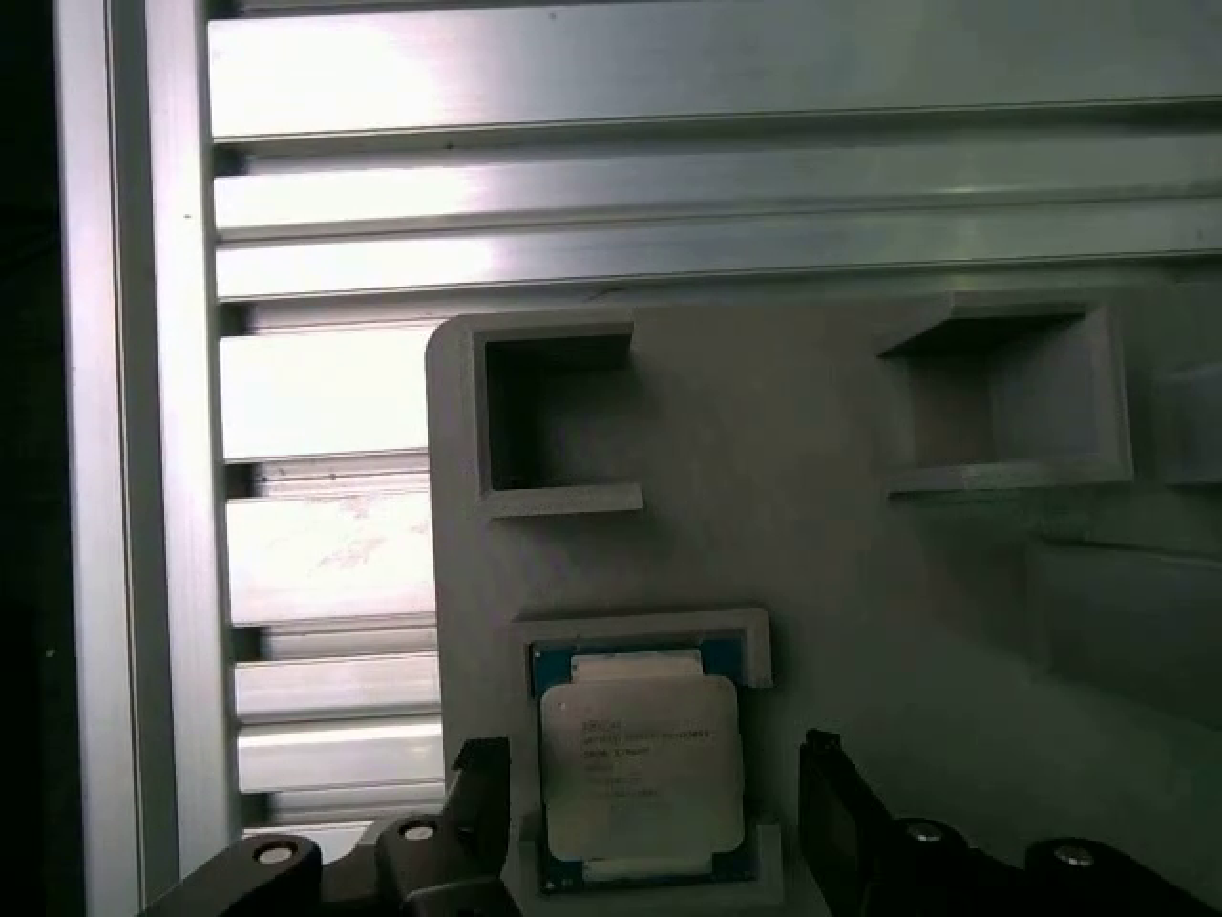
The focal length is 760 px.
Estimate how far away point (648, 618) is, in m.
0.170
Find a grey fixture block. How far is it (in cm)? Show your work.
Pixel: (1007, 381)
Opposite edges: (900, 399), (1122, 381)
Size in pixels = sqrt((1122 - 900)**2 + (399 - 381)**2) = 223 px
Real size ~ 4.8 cm
Distance = focal length * real size / size in pixels = 760 * 4.8 / 223 = 16.4 cm
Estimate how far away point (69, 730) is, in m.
0.189
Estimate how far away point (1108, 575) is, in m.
0.156
